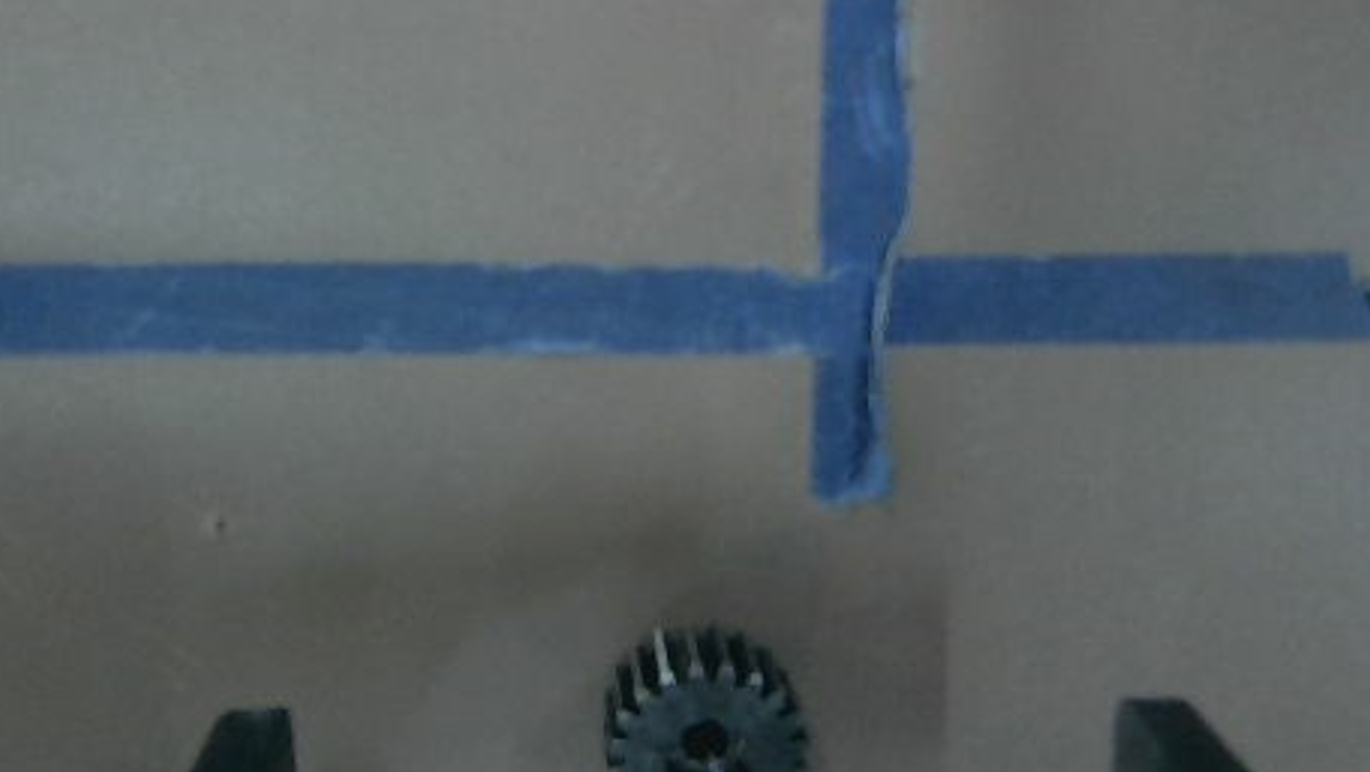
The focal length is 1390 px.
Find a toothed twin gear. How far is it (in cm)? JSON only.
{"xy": [704, 713], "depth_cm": 15.4}
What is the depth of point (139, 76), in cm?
14.8
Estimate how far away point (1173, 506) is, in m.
0.158
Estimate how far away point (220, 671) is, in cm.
15.7
